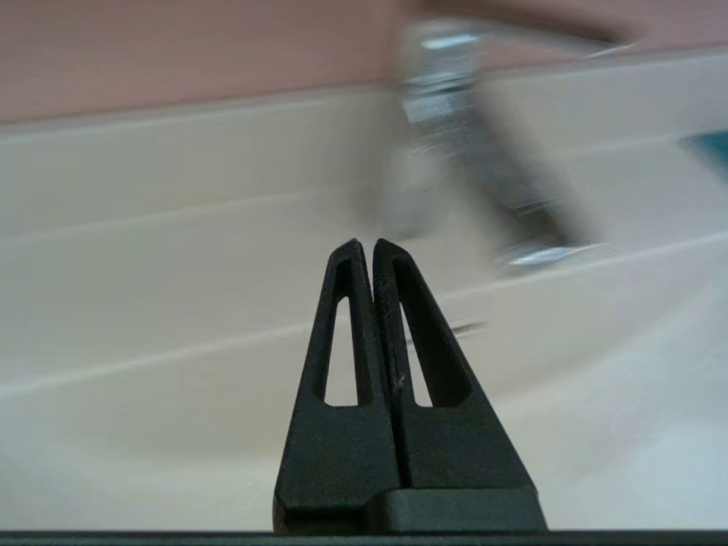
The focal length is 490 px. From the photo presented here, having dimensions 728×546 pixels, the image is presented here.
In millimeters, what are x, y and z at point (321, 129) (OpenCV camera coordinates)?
(-32, -109, 370)

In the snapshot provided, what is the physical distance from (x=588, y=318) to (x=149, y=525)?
1.164ft

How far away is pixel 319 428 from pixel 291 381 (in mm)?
269

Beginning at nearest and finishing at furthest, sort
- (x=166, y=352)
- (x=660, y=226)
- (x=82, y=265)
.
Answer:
(x=166, y=352) < (x=82, y=265) < (x=660, y=226)

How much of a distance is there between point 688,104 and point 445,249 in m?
0.274

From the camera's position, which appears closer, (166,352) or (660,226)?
(166,352)

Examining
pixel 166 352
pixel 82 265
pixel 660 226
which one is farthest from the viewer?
pixel 660 226

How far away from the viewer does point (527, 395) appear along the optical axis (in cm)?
42.1

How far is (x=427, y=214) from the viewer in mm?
367

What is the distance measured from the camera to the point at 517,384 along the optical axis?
416 mm

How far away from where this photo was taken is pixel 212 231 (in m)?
0.377

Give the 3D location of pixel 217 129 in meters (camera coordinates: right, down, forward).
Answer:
(-0.106, -0.104, 0.346)

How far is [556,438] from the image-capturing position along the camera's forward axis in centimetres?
40.6

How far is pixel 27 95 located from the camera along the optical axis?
0.993 ft

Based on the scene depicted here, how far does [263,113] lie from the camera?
13.76 inches

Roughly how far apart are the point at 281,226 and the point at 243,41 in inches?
5.29

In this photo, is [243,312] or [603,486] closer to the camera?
[243,312]

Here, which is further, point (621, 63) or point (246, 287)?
point (621, 63)

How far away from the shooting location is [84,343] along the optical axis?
30.3 centimetres

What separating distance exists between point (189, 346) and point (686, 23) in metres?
0.466

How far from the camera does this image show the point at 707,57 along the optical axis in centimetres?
42.8

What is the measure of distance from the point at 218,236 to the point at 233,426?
0.472ft

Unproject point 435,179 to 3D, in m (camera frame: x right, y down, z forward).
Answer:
(0.047, -0.062, 0.329)
